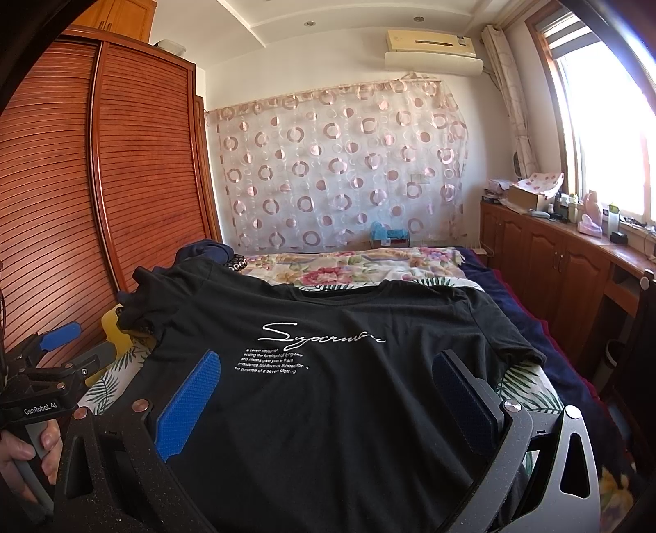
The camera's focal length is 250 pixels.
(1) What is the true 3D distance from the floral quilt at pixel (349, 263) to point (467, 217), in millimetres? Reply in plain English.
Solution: I get 1308 mm.
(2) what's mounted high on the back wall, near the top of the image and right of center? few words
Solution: An air conditioner
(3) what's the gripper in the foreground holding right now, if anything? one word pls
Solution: Nothing
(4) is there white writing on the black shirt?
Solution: Yes, the black shirt has white writing on it.
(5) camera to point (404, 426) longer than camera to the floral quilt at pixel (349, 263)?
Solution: No.
